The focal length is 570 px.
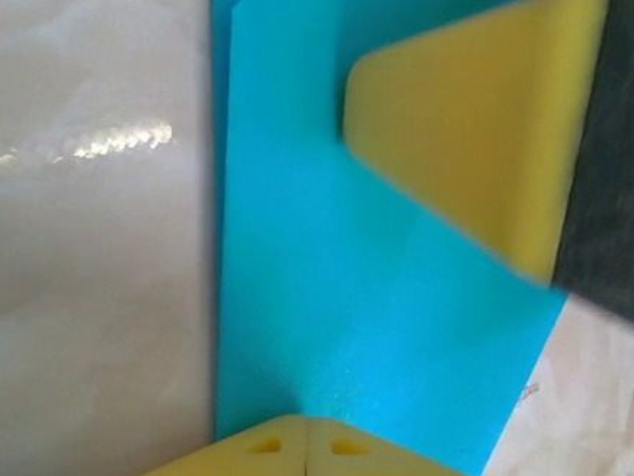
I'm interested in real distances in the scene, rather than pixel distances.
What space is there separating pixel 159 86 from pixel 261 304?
3.5 centimetres

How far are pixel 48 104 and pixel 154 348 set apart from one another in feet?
0.11

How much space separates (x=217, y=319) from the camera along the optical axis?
0.275 ft

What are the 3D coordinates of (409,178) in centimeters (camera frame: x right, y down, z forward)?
(1.3, -0.8, 8.0)

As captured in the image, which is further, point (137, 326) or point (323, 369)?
point (323, 369)

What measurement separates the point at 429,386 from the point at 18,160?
8.6 cm

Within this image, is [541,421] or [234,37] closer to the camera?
[234,37]

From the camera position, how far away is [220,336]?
84mm

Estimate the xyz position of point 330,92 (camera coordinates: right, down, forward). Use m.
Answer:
(0.002, -0.023, 0.092)

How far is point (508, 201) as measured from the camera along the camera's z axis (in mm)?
65

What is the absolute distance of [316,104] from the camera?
90 mm

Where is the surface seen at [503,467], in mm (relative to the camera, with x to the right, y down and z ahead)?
(46, 57, 141)

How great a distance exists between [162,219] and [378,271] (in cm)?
4.3

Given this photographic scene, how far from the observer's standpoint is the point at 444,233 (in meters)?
0.11

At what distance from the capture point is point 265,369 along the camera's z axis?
89mm

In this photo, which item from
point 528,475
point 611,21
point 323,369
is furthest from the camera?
point 528,475

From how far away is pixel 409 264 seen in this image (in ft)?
0.36

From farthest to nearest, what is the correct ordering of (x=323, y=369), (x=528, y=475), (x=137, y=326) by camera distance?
1. (x=528, y=475)
2. (x=323, y=369)
3. (x=137, y=326)

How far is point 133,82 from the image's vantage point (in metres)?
0.07

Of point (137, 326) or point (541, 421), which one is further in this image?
point (541, 421)

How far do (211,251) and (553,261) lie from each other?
0.148 ft

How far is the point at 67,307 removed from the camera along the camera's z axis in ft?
0.23

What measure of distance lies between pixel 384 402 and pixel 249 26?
0.07 metres
